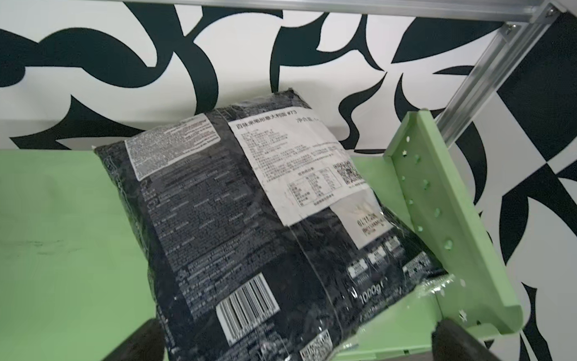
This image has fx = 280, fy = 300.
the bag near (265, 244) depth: 21 cm.
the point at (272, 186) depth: 24 cm.
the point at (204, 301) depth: 20 cm.
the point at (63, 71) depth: 36 cm.
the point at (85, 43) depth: 34 cm.
